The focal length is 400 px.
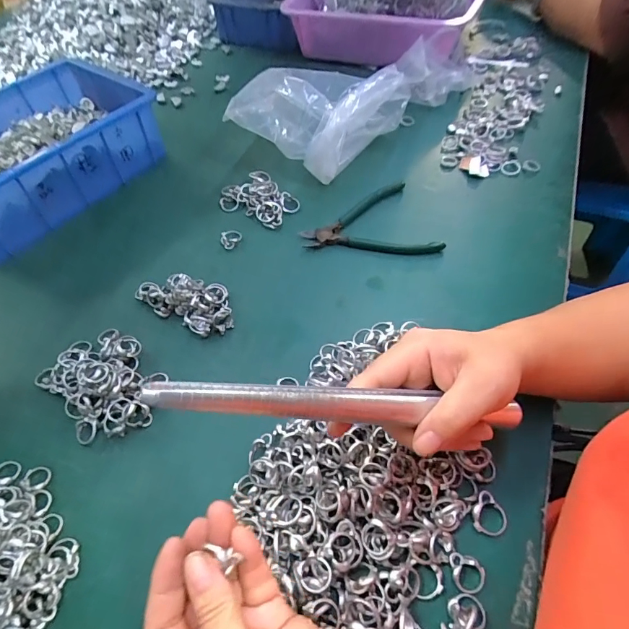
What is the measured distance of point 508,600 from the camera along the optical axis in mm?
257

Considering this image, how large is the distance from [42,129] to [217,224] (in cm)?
26.6

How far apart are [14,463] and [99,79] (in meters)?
0.548

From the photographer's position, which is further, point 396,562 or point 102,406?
point 102,406

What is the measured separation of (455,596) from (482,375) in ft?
0.482

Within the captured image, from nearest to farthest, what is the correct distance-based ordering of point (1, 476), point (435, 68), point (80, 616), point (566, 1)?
point (80, 616), point (1, 476), point (435, 68), point (566, 1)

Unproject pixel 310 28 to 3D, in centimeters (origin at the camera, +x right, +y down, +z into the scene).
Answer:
(-0.8, -45.9, 67.0)

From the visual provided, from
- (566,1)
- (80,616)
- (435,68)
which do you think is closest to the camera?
(80,616)

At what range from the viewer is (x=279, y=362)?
1.217 feet

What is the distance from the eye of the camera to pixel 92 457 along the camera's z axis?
12.66 inches

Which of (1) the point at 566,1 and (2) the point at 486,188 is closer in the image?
(2) the point at 486,188

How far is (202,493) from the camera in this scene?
0.302m

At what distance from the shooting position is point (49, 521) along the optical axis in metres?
0.288

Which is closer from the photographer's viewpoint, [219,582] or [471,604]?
[219,582]

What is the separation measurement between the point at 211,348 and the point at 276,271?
12.0 cm

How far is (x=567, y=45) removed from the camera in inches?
24.14

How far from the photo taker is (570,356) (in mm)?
286

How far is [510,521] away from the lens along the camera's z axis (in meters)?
0.283

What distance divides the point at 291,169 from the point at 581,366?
0.398m

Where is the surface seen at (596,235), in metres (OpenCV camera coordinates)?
(0.798, -0.221, 1.191)

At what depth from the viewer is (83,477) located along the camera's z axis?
312 mm

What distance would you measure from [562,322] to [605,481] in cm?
10.7

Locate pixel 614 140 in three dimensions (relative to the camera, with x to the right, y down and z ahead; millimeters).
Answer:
(487, -282, 690)
